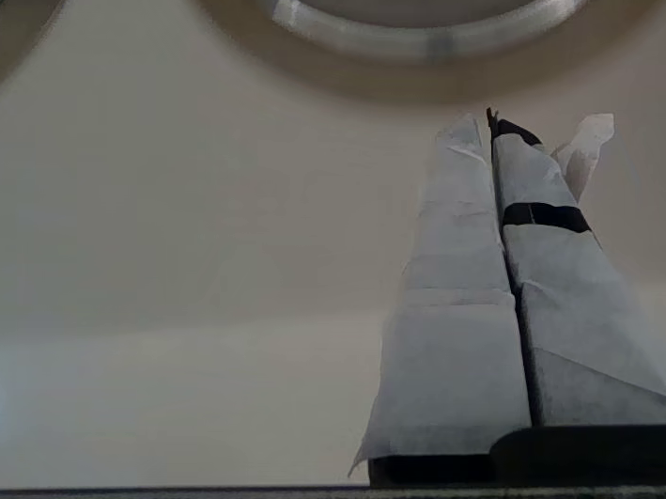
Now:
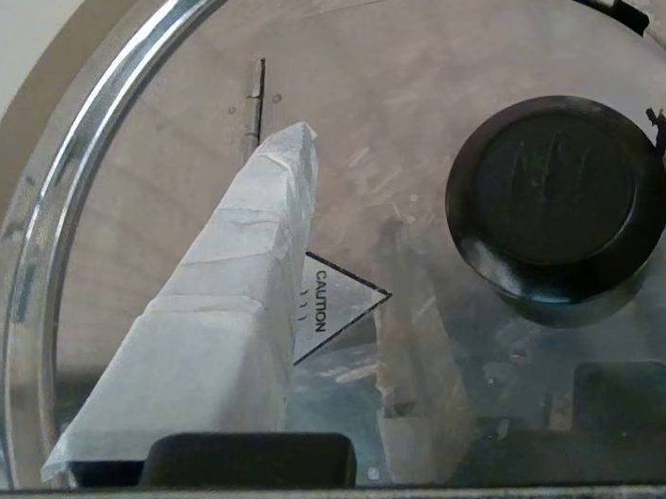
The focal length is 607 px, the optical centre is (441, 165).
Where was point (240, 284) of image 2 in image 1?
on the gripper
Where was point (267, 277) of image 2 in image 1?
on the gripper
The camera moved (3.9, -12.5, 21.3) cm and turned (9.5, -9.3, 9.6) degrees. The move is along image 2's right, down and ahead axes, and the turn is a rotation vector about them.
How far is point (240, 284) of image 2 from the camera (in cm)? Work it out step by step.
In image 1: it moves with the camera, so can't triangulate
Depth ≈ 8.4 cm
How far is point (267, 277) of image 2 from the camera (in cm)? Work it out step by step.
In image 1: it moves with the camera, so can't triangulate
Depth ≈ 8.6 cm
